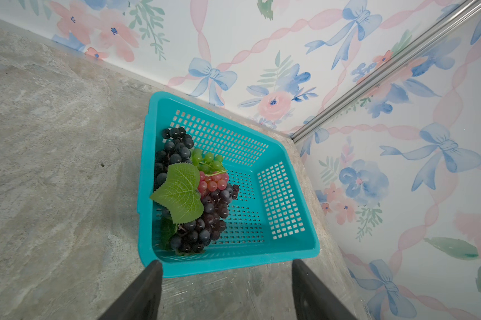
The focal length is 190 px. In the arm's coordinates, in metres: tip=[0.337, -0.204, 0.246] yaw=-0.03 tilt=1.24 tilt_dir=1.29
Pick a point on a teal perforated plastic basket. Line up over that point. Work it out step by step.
Teal perforated plastic basket: at (145, 169)
Spot straight below the gripper: (122, 303)
Error right in the image ≈ -0.038 m (measured parallel to the ground, though from here the point appears right of the landing spot)
Error up in the image ≈ 0.118 m
Image right, in the arm's axes = (cos(yaw), sin(yaw)) = (cos(-0.03), sin(-0.03)) = (1.000, -0.030)
Image up, in the arm's axes = (-sin(yaw), cos(yaw)) = (0.030, 1.000)
Move = error right × image right + error up × image up = -0.038 × (1.000, -0.030) + 0.118 × (0.030, 1.000) = (-0.034, 0.119) m
New position = tip + move = (0.337, -0.204) + (-0.034, 0.119) = (0.303, -0.085) m
Length of the move = √((-0.034)² + 0.119²) = 0.124 m
Lined up before the move (within 0.02 m)? 0.124 ≥ 0.02, so no
